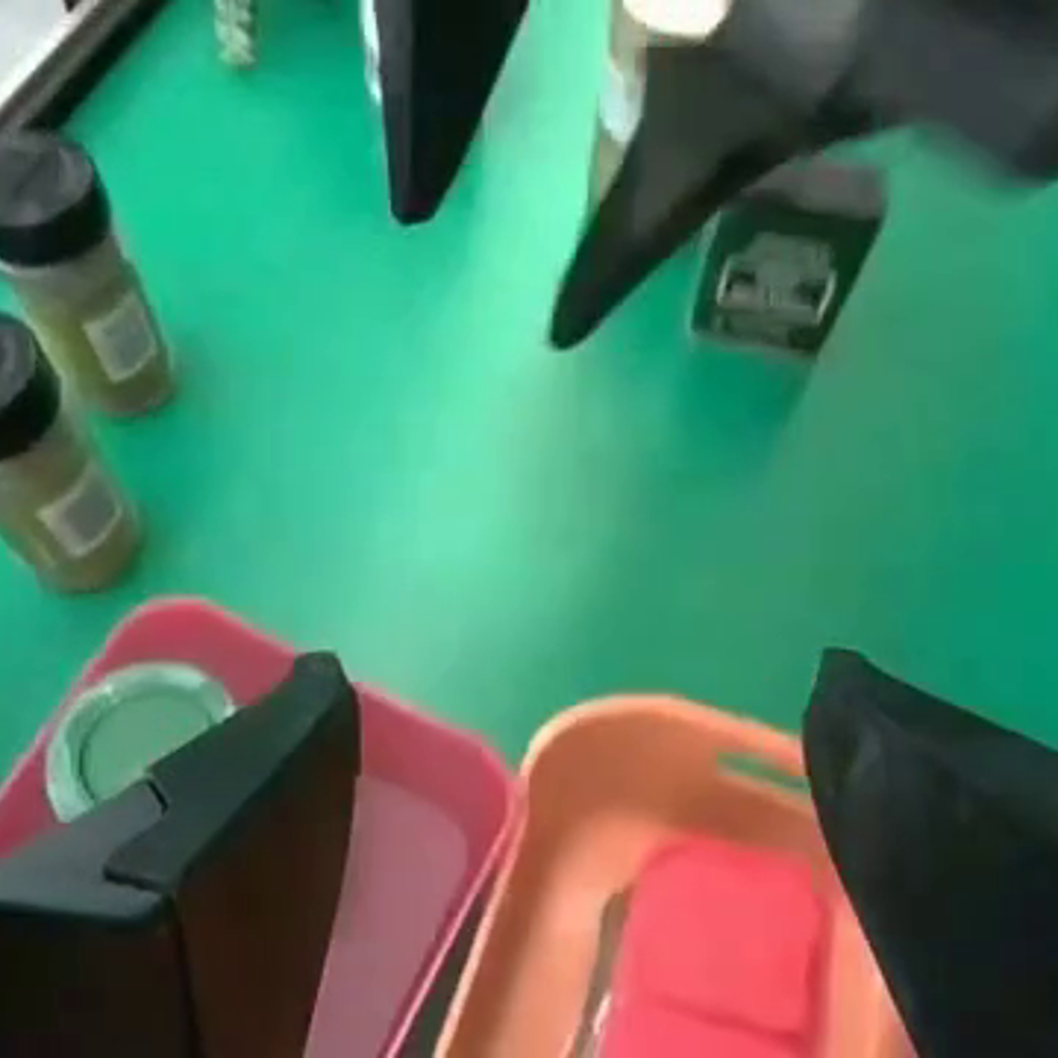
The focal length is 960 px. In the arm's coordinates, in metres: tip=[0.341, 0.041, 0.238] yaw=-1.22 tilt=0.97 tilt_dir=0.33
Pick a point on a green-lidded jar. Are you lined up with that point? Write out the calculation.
Green-lidded jar: at (130, 733)
Spot straight below the gripper: (505, 1018)
Offset right in the picture ≈ -0.090 m
Offset up in the picture ≈ 0.042 m
Picture right, in the arm's axes = (cos(yaw), sin(yaw)) = (cos(-1.22), sin(-1.22)) = (0.344, -0.939)
Picture up, in the arm's axes = (-sin(yaw), cos(yaw)) = (0.939, 0.344)
Move = offset right · picture right + offset up · picture up = -0.090 · (0.344, -0.939) + 0.042 · (0.939, 0.344) = (0.008, 0.099) m
Goal = tip + move = (0.341, 0.041) + (0.008, 0.099) = (0.349, 0.140) m
Distance to move = √(0.008² + 0.099²) = 0.099 m
Lined up (within 0.02 m)? 0.099 ≥ 0.02, so no
